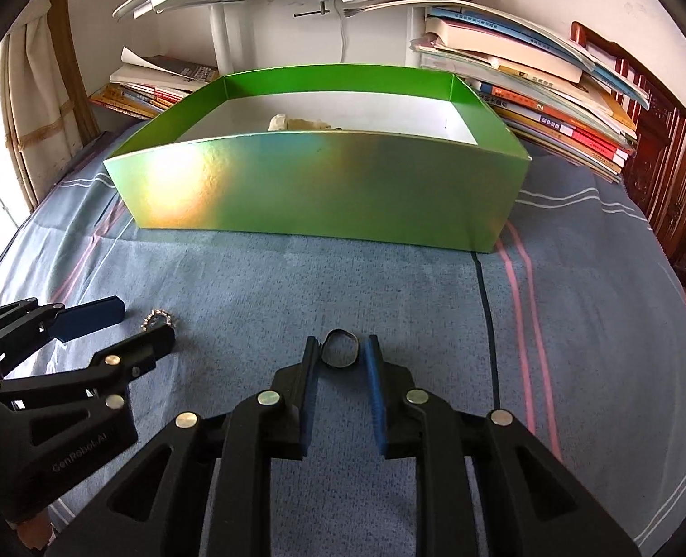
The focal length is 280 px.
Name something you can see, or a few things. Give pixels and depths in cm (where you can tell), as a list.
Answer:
- green box [329, 189]: 14.3 cm
- thin dark ring [340, 346]

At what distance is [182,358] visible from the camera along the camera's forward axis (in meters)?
0.128

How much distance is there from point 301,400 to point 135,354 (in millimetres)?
83

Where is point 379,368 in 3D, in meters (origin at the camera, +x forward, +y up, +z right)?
(0.093, -0.031, 0.013)

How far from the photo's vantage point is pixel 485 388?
115mm

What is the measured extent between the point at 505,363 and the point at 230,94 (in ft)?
1.247

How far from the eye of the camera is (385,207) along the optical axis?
14.8cm

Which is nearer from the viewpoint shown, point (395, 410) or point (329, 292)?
point (395, 410)

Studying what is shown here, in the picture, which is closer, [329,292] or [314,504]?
[314,504]

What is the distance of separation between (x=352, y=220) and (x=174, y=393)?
138 mm

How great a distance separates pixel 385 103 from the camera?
264 millimetres

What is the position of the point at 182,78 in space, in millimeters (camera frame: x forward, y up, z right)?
(339, 357, -289)

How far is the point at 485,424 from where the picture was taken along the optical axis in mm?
63

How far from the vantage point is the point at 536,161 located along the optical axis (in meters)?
0.226

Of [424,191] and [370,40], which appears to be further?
[370,40]

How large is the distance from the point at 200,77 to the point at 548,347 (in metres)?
0.611

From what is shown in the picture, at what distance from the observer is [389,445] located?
0.210 feet

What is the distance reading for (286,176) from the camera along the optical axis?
139 mm
